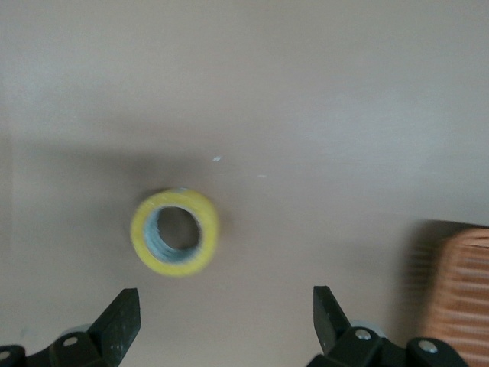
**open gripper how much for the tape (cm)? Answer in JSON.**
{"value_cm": 11.1}

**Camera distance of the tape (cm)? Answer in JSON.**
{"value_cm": 38.9}

